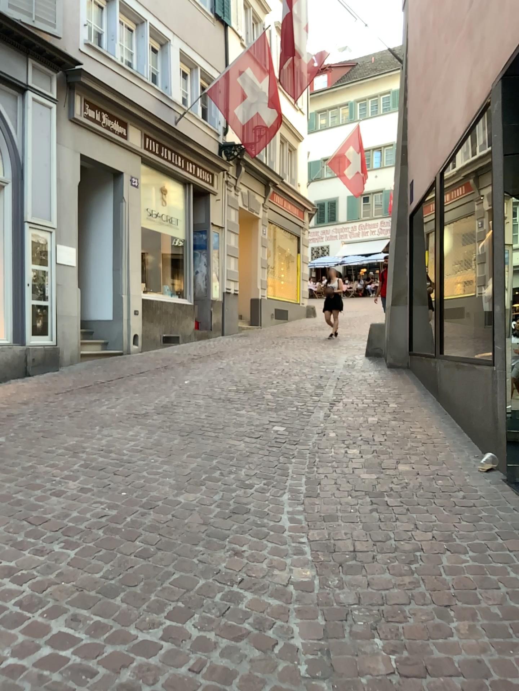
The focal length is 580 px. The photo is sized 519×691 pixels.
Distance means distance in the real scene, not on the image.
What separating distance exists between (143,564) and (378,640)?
3.32ft

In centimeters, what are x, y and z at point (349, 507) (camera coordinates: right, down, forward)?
(49, 92, 313)

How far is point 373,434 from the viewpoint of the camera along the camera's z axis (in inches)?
178

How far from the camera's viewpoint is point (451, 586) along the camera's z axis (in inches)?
91.8

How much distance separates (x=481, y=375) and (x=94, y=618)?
311 centimetres

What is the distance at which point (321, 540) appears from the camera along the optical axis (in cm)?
276

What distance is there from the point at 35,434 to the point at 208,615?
261 centimetres

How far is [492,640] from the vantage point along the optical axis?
6.56 feet

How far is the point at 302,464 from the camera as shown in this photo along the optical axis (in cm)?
386

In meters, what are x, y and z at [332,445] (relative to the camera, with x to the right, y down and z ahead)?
(0.55, 0.80, 4.28)

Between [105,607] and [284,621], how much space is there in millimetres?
655

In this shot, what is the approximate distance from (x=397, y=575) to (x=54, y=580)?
140 cm

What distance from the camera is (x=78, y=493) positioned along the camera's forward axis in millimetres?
3176

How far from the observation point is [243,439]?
14.4 feet

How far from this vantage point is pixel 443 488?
336 centimetres

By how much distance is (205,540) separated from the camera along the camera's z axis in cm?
271

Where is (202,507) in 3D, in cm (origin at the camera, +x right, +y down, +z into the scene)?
(-30, 91, 309)

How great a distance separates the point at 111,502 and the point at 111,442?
3.59ft
